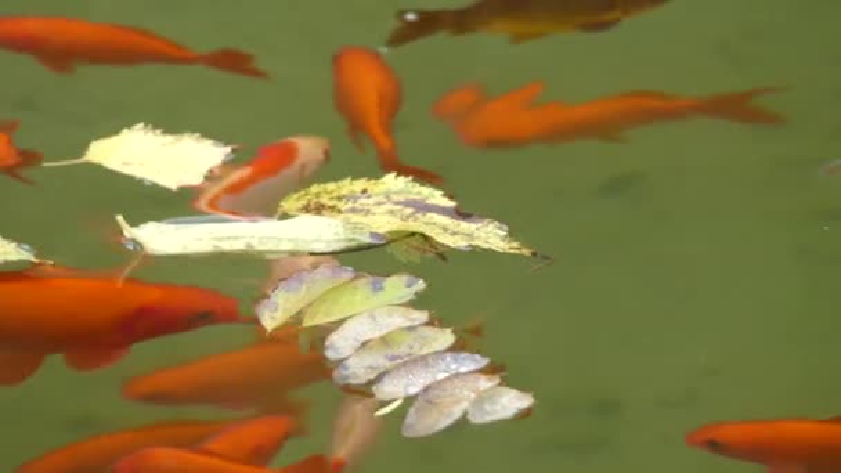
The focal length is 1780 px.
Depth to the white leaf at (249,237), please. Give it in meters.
From the viewpoint of this photo, the white leaf at (249,237) is 0.661 meters away.
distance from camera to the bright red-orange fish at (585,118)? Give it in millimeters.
The camera is separated from the bright red-orange fish at (585,118) by 711 millimeters.
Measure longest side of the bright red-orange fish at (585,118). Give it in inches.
Measured end to end, the bright red-orange fish at (585,118) is approximately 5.5 inches.
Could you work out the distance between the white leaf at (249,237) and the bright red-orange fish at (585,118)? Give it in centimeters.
The bright red-orange fish at (585,118) lies at a distance from the white leaf at (249,237) of about 14.7 centimeters.
